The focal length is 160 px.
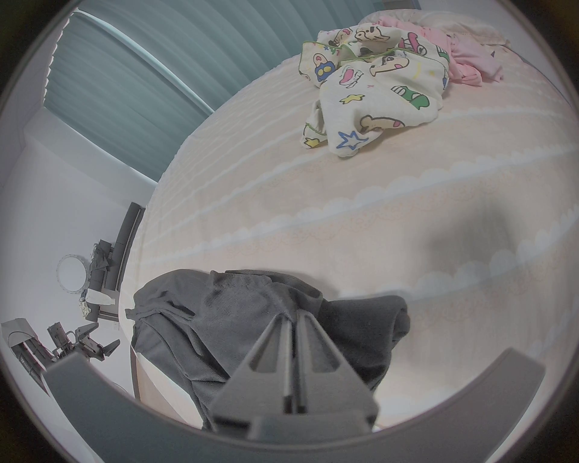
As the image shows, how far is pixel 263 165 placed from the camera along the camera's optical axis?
214mm

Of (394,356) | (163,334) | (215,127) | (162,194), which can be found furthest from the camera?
(162,194)

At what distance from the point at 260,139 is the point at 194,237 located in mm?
213

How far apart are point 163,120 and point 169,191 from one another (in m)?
1.44

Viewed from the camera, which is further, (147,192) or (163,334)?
(147,192)

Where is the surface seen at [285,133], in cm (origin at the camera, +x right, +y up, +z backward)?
(-0.6, 15.5, -22.2)

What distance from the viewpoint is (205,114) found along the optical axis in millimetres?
1228

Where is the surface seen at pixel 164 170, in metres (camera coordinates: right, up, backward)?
(-1.756, 0.854, -1.745)

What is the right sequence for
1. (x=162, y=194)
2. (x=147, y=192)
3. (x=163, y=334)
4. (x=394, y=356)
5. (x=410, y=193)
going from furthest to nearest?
(x=147, y=192), (x=162, y=194), (x=163, y=334), (x=410, y=193), (x=394, y=356)

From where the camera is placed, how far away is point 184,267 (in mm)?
235

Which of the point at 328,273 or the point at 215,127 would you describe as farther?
the point at 215,127

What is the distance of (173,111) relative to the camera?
3.621 ft

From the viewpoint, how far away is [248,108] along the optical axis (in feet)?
1.38

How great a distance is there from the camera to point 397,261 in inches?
3.66

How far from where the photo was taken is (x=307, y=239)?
0.14 m

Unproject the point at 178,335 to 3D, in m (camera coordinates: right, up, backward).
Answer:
(-0.154, -0.144, -0.163)

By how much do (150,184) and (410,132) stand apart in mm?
2824

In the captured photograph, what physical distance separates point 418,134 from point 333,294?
0.17m

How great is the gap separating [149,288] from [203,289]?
0.706 ft

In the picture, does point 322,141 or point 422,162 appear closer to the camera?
point 422,162

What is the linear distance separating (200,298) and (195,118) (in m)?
1.85

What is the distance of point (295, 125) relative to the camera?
0.708ft

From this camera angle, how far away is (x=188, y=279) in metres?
0.19
